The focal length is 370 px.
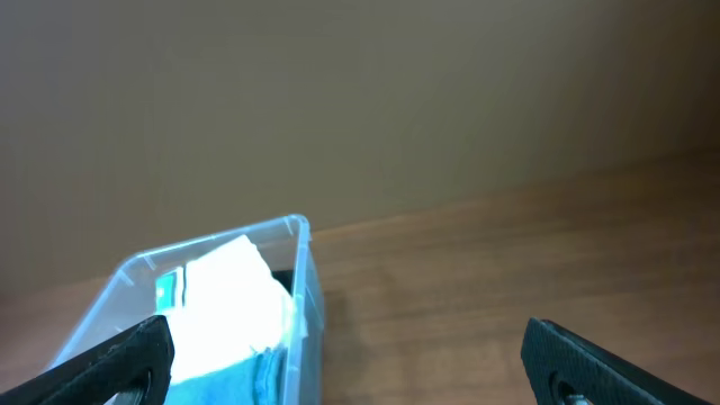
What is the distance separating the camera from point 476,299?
0.471 meters

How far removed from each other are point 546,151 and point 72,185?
80.0cm

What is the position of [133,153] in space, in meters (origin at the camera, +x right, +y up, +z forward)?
(-0.361, 0.077, 0.586)

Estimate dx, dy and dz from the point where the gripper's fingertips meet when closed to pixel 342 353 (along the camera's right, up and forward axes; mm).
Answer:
(-17, -155, 358)

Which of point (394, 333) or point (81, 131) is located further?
point (81, 131)

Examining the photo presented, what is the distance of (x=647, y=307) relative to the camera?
404 mm

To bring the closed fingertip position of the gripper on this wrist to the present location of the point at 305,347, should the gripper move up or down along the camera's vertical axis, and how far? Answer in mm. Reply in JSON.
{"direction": "down", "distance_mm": 122}

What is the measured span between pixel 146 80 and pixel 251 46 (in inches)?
6.41

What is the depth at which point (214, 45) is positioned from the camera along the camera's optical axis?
0.496 m

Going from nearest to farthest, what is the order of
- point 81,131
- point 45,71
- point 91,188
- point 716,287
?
1. point 716,287
2. point 45,71
3. point 81,131
4. point 91,188

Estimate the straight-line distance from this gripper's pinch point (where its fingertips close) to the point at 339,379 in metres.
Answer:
0.374

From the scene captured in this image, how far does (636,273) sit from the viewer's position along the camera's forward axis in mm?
442

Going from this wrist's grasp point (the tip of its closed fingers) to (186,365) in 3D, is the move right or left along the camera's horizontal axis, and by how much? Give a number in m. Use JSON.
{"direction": "left", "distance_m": 0.174}

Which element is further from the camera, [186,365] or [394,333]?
[394,333]

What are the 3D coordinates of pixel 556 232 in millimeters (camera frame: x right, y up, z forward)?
(292, -46, 531)

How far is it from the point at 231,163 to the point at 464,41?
15.81 inches

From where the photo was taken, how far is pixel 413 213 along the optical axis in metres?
0.655

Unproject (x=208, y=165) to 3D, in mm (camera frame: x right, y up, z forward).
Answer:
(-245, 58, 603)

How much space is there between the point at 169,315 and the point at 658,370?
0.522 metres

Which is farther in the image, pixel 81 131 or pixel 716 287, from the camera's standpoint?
pixel 81 131

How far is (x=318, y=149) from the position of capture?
0.590 m

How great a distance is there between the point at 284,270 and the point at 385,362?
6.89 inches

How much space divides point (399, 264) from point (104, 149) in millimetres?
504

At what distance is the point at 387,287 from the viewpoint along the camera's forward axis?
525 millimetres

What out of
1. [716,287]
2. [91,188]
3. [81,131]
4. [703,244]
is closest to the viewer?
[716,287]

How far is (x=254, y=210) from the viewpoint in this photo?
655 millimetres

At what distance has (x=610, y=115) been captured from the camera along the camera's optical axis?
1.871 ft
